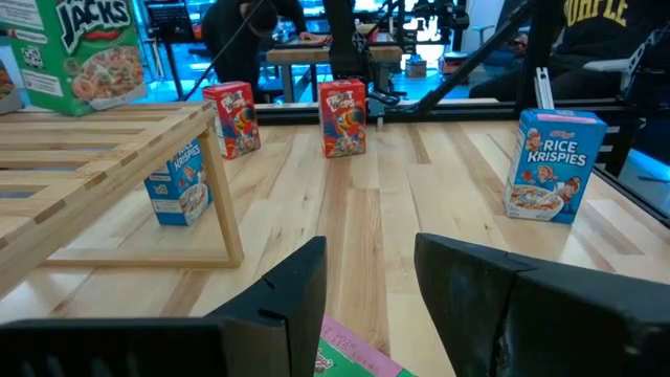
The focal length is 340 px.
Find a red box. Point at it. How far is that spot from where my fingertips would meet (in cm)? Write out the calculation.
Where the fingertips would meet: at (370, 251), depth ≈ 11.0 cm
Red box: at (342, 92), depth ≈ 55.7 cm
Ahead = object depth - fingertip depth = 55.7 - 11.0 = 44.7 cm
Right of the fingertips ≈ -0.3 cm
Down from the fingertips ≈ -18.3 cm
Distance = sqrt(ahead^2 + right^2 + down^2) = sqrt(44.7^2 + (-0.3)^2 + (-18.3)^2) = 48.3 cm
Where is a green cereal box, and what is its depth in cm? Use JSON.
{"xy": [73, 37], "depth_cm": 23.4}
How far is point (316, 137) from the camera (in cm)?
70.6
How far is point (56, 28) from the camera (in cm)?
22.3
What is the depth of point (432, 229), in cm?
40.5
